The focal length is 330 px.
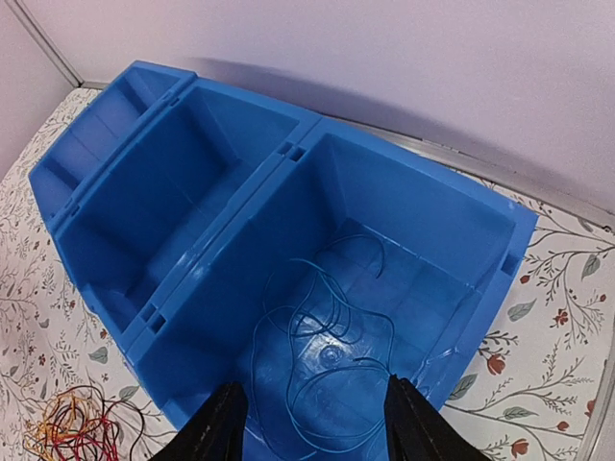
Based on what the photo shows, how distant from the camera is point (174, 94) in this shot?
0.272 m

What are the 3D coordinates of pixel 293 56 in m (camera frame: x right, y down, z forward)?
(-0.017, -0.192, 0.331)

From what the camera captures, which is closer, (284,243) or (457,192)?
(457,192)

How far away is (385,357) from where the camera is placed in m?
0.235

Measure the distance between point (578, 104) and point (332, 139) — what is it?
0.215 metres

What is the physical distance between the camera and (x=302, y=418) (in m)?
0.227

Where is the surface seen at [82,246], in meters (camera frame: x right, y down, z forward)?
(-0.208, 0.017, 0.252)

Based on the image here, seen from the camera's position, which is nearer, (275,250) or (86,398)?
(275,250)

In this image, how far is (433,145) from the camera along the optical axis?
1.107 ft

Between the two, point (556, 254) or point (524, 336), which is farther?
point (556, 254)

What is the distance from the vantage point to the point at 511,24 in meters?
0.179

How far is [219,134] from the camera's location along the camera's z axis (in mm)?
328

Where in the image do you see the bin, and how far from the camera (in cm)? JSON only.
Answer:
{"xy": [115, 125], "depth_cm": 36.2}

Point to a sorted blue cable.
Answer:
(327, 317)

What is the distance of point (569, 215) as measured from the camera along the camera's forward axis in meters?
0.250

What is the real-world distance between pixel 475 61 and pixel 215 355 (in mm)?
317

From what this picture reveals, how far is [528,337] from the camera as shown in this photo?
21.5 cm

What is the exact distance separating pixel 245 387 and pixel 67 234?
0.668ft

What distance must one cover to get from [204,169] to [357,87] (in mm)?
187
